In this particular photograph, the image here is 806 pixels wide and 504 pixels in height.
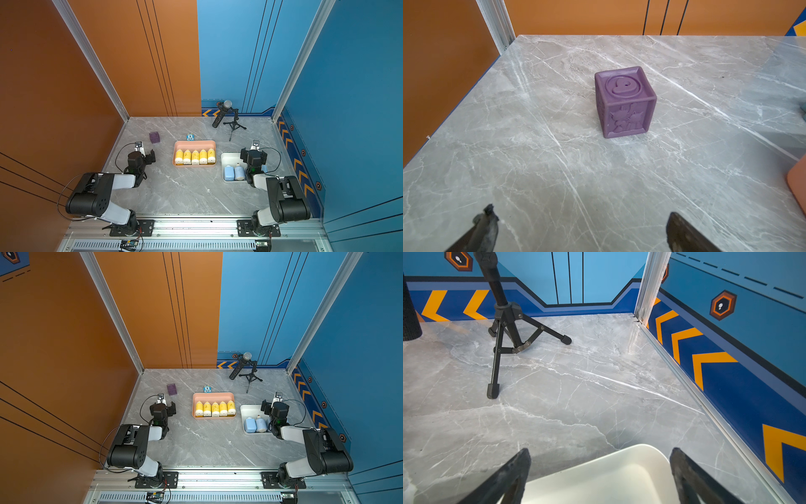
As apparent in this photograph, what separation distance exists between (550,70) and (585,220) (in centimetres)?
24.4

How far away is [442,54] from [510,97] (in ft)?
0.51

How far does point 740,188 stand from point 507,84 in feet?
1.10

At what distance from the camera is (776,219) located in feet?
0.55

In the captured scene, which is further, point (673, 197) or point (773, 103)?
point (773, 103)

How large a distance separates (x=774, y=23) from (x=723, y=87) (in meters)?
0.23

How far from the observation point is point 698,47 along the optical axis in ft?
1.13

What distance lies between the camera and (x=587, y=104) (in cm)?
25.3

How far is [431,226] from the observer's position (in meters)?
0.15

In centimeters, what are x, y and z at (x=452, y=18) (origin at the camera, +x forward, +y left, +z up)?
(28.4, 27.9, 18.5)

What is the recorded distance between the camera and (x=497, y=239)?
0.15 metres

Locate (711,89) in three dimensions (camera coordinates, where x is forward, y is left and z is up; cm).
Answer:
(27.3, -15.3, 5.1)

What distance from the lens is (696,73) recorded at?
0.30 m

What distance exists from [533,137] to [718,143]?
0.22 meters

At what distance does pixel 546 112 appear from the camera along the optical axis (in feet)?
0.79

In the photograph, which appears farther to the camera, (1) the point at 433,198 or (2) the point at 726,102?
(2) the point at 726,102

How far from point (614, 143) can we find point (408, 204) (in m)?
0.23

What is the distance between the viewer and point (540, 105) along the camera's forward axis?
0.25 m

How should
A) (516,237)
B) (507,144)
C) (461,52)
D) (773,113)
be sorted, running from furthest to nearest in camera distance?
1. (461,52)
2. (773,113)
3. (507,144)
4. (516,237)

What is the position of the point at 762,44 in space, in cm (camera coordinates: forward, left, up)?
(34.8, -28.0, 13.6)

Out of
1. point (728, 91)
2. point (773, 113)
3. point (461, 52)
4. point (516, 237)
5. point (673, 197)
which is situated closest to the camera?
point (516, 237)

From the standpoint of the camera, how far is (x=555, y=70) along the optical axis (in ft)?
1.01

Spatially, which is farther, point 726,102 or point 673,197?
point 726,102
